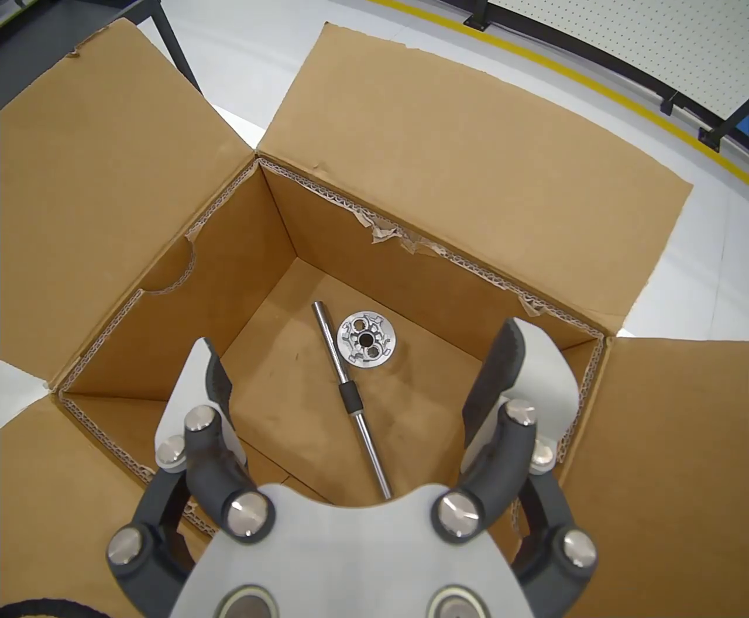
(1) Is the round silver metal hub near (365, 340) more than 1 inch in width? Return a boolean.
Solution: True
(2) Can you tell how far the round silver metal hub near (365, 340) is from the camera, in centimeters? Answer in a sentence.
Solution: Along the camera's viewing axis, the round silver metal hub near (365, 340) is 28.5 centimeters out.
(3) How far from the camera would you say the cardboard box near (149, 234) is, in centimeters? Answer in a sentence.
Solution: The cardboard box near (149, 234) sits 20.1 centimeters from the camera.
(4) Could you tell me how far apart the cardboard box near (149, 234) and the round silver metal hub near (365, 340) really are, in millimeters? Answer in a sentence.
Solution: In the real scene, the cardboard box near (149, 234) and the round silver metal hub near (365, 340) are separated by 198 millimeters, point to point.
